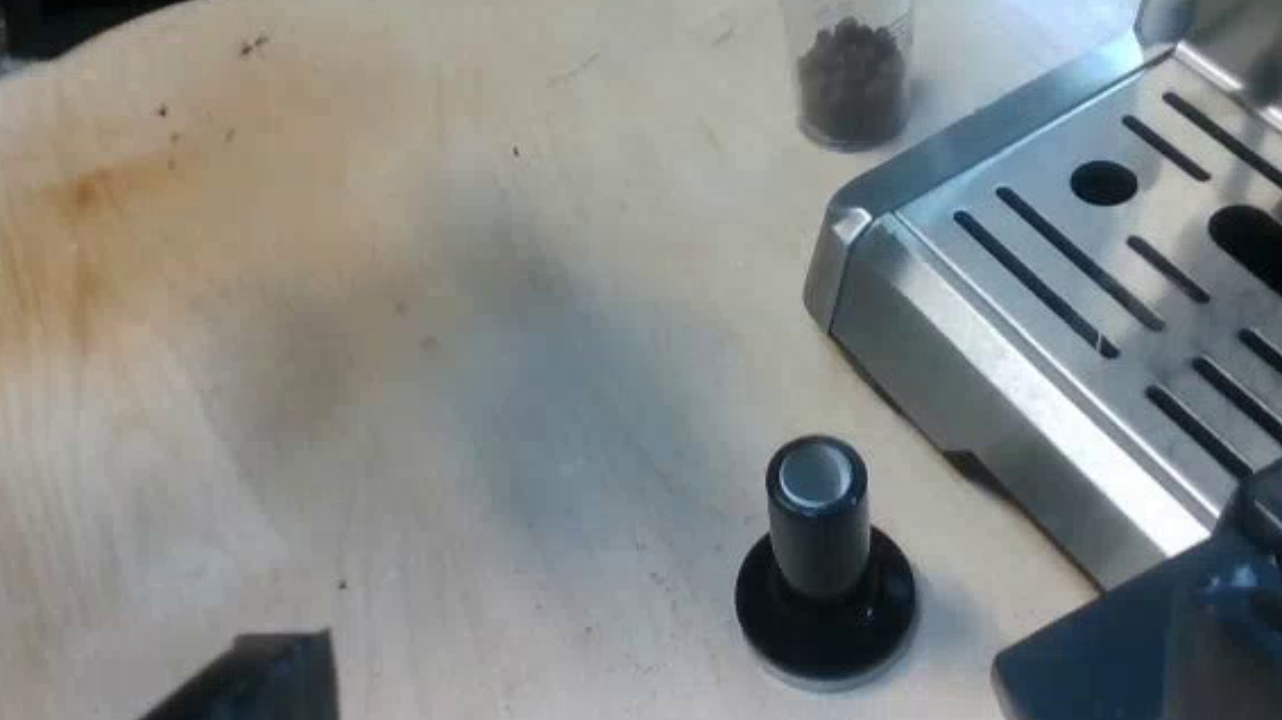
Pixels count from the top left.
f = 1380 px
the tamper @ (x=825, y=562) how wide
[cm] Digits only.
4.6
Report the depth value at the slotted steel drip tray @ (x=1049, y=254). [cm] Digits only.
38.5
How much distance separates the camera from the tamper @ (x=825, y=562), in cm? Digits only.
34.7
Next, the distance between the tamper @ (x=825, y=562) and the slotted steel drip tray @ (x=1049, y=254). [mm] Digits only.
111
